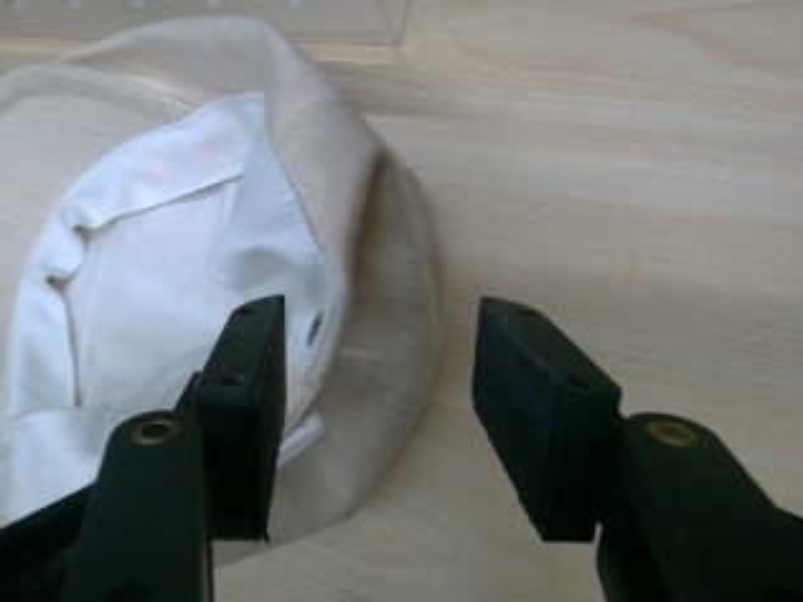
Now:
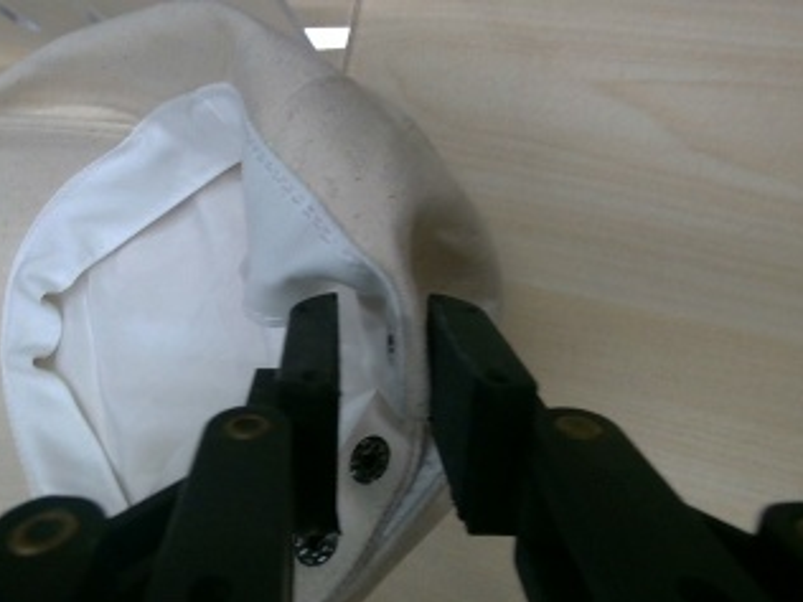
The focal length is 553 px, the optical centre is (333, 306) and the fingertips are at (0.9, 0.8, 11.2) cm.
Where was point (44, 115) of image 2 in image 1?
[129, 80]
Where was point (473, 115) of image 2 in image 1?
[521, 54]
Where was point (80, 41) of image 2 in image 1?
[169, 29]
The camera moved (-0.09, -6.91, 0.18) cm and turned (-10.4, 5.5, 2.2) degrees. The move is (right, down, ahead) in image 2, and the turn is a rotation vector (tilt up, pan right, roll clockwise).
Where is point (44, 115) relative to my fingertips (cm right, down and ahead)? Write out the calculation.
In image 1: (129, 80)
Lens distortion: small
With the camera's turn undone = (129, 80) rotated by (10.4, -5.5, -2.2) degrees = (30, -51)
Shift in y = -51 - 115 = -166 px
Pixels from centre = -51 - 306 = -357 px
Depth = (focal length × move down - pixels from centre × move ahead) / shift = (553 × (-6.91) - (-357) × 0.18) / (-166) = (-3821.23 - (-64.26)) / (-166) = -3756.97 / (-166) = 22.6 cm
Right of the camera = (x - centre x) × depth / focal length = (44 - 333) × 22.6 / 553 = -11.8 cm
Down from the camera = (y - centre y) × depth / focal length = (115 - 306) × 22.6 / 553 = -7.8 cm
From the fingertips = (right, down, depth) - fingertips = (-11.8, -7.8, 22.6) - (0.9, 0.8, 11.2) = (-12.7, -8.6, 11.4) cm
Between the fingers? no
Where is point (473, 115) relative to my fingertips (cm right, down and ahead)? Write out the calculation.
In image 1: (521, 54)
Lens distortion: small
With the camera's turn undone = (521, 54) rotated by (10.4, -5.5, -2.2) degrees = (468, -77)
Shift in y = -77 - 115 = -192 px
Pixels from centre = -77 - 306 = -383 px
Depth = (focal length × move down - pixels from centre × move ahead) / shift = (553 × (-6.91) - (-383) × 0.18) / (-192) = (-3821.23 - (-68.94)) / (-192) = -3752.29 / (-192) = 19.5 cm
Right of the camera = (x - centre x) × depth / focal length = (473 - 333) × 19.5 / 553 = 4.9 cm
Down from the camera = (y - centre y) × depth / focal length = (115 - 306) × 19.5 / 553 = -6.7 cm
From the fingertips = (right, down, depth) - fingertips = (4.9, -6.7, 19.5) - (0.9, 0.8, 11.2) = (4.0, -7.5, 8.3) cm
Between the fingers? no
